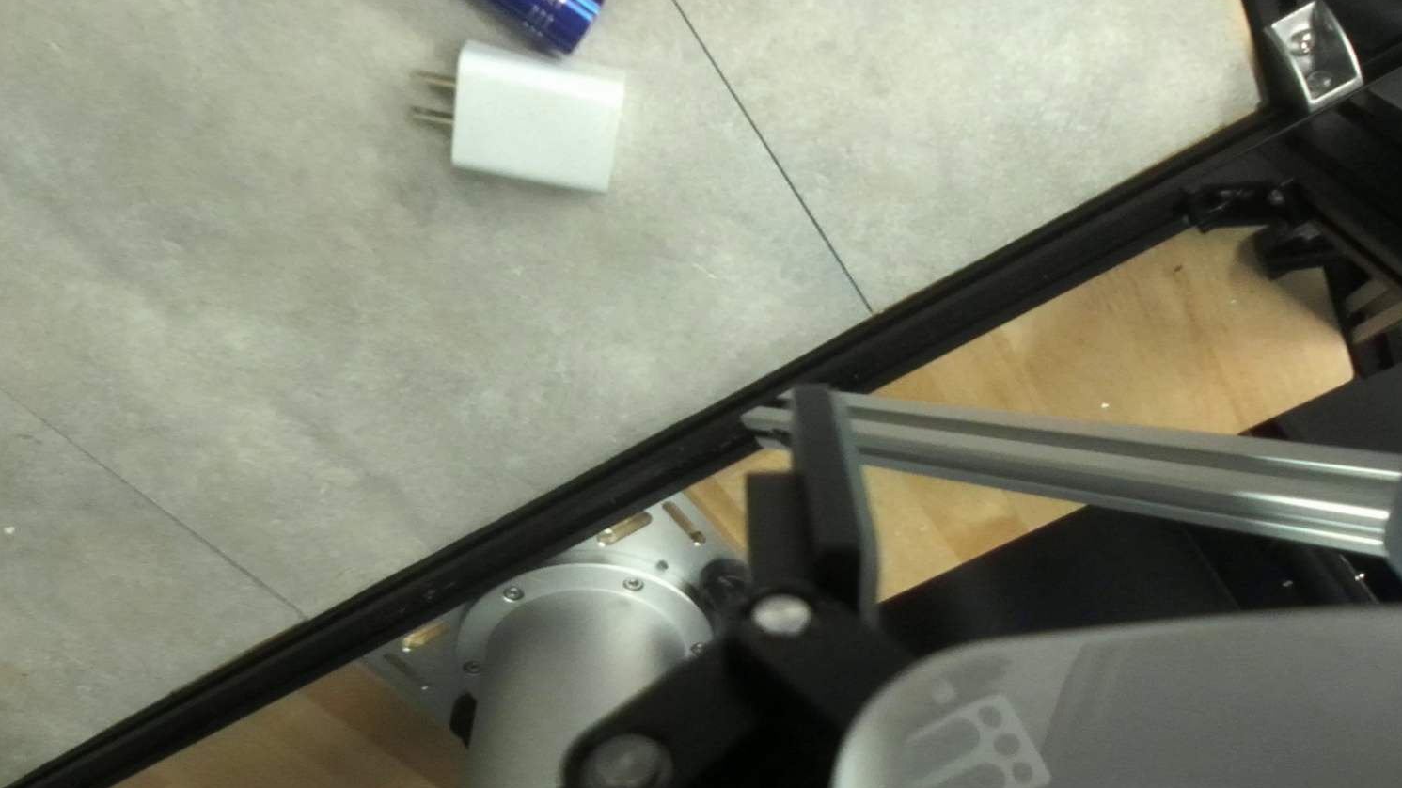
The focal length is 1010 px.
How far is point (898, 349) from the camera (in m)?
0.40
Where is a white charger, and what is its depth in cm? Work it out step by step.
Location: (531, 119)
Edge pixels: (504, 175), (526, 55)
Size in the image = sqrt((526 - 504)^2 + (175 - 55)^2) = 122 px
True size: about 3.9 cm
Depth = focal length * true size / size in the image = 1010 * 3.9 / 122 = 32.3 cm
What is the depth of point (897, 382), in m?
0.42
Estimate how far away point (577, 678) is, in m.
0.42
